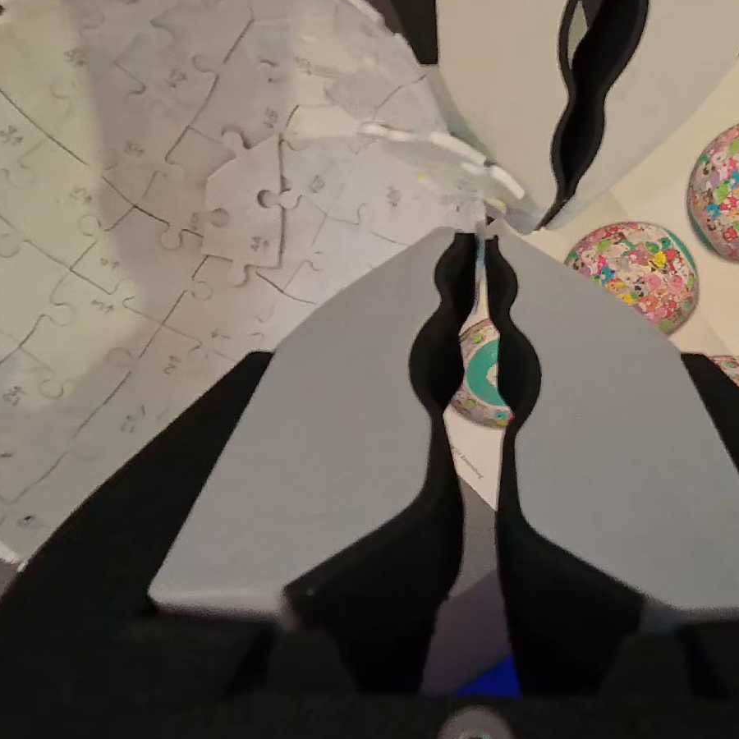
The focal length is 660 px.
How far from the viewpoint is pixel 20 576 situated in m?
0.075

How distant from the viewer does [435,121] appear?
0.142m

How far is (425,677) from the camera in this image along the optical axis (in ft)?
0.979

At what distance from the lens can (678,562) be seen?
65 mm

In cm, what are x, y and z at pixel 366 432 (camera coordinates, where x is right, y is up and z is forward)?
(0.1, -0.7, 8.4)

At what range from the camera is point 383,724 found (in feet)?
0.179

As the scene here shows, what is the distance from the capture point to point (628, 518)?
0.228 feet

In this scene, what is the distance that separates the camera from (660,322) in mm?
208

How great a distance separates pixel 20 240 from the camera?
179 millimetres

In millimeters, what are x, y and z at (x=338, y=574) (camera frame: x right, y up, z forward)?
(-2, -19, 69)

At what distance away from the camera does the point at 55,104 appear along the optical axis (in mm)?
168
